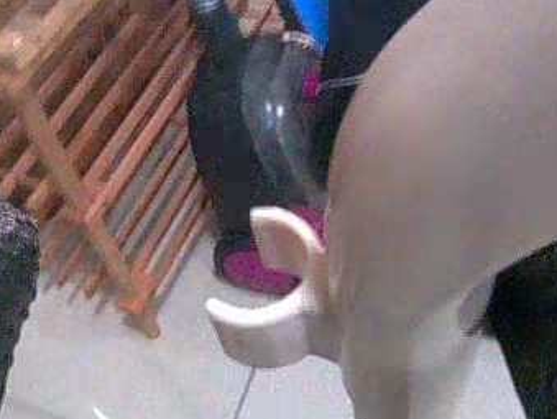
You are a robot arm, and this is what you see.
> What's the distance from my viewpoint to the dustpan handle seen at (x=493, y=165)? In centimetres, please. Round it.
6 cm
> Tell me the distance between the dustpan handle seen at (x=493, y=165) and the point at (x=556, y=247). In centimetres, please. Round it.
3 cm
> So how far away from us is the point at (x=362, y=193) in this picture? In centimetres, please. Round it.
7 cm
